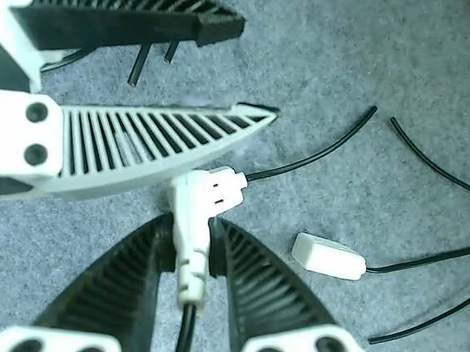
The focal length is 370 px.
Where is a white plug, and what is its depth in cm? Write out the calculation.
Location: (323, 256)
Edges: (292, 247), (365, 268)
Span in pixels = √((365 - 292)² + (268 - 247)²) = 76 px
Actual span ≈ 5.6 cm
Distance from the camera = focal length · actual span / span in pixels = 370 · 5.6 / 76 = 27.3 cm
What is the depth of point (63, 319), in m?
0.08
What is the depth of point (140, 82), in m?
0.27
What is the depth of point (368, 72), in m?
0.32
